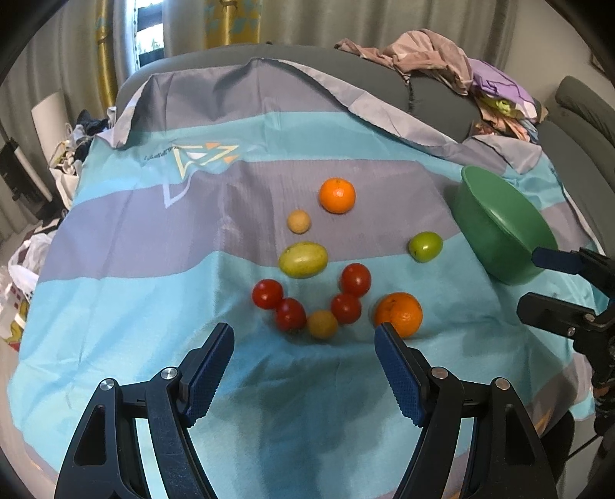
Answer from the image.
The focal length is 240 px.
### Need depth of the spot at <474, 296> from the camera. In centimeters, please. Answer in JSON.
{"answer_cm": 20.9}

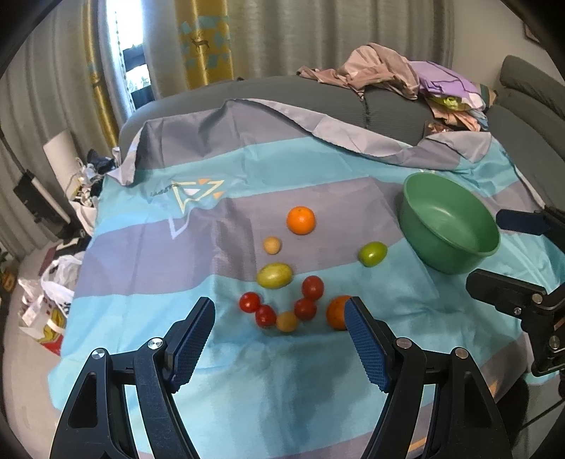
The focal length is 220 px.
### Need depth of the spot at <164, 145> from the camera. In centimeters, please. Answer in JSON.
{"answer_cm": 49.9}

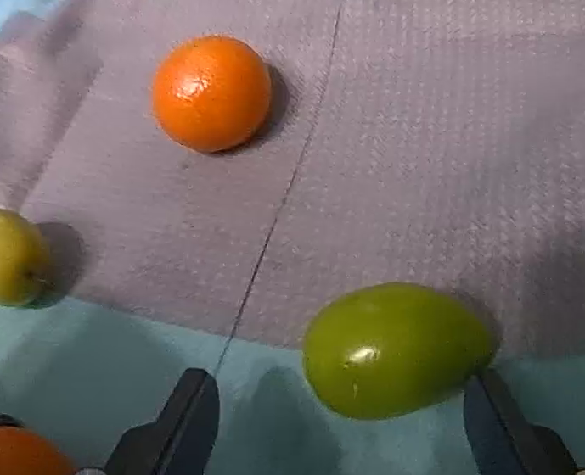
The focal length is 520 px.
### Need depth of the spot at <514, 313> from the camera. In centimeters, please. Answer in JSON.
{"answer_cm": 12.4}

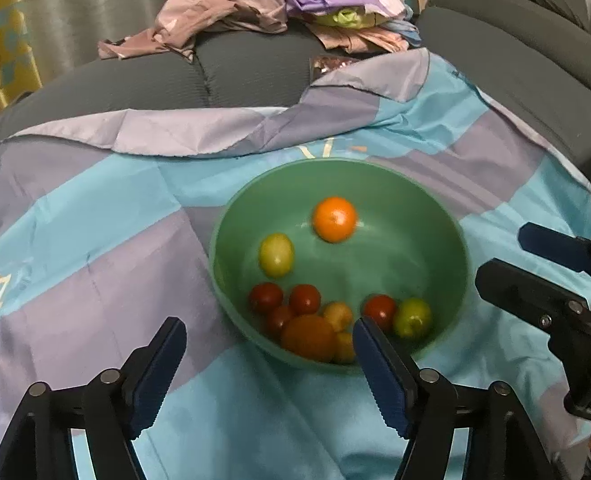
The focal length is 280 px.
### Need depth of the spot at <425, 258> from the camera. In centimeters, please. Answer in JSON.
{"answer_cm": 25.1}

